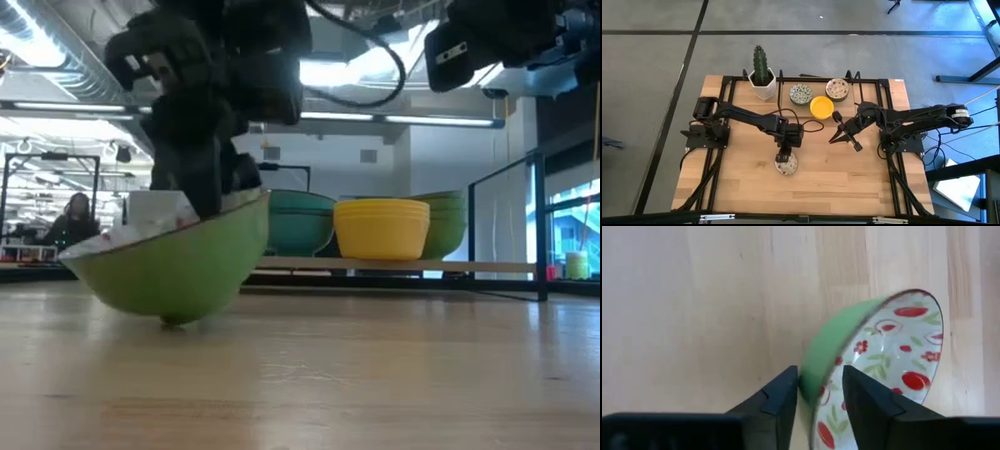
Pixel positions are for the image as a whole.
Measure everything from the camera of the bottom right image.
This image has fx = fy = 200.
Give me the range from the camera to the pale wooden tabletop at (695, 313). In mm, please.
approx. 133 mm
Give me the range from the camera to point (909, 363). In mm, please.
approx. 156 mm
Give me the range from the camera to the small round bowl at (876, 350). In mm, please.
approx. 156 mm
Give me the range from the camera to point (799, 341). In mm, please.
approx. 153 mm
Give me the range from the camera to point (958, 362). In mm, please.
approx. 242 mm
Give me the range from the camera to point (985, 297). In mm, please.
approx. 245 mm
